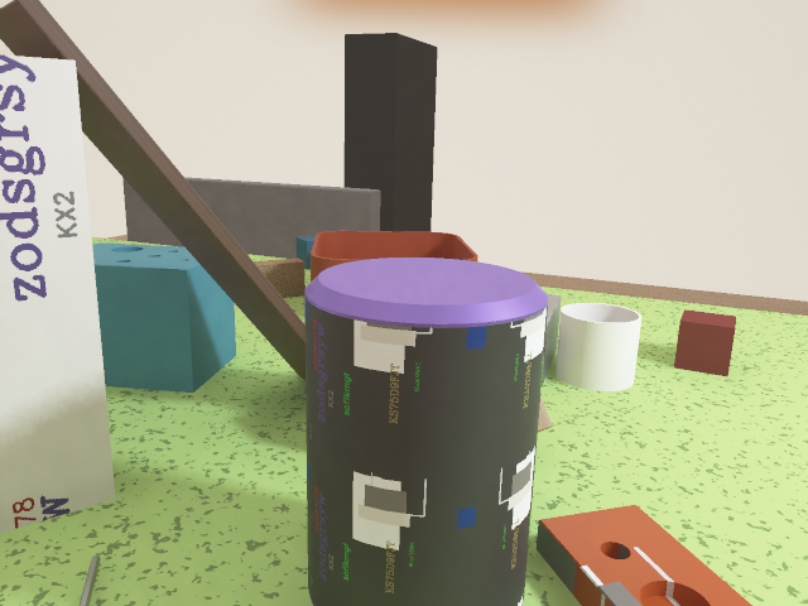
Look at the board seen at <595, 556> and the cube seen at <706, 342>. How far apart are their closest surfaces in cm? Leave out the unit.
21.8
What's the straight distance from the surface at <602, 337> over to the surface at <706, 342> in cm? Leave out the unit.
9.0
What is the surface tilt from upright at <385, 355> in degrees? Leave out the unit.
0
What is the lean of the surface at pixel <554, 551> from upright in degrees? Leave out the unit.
1
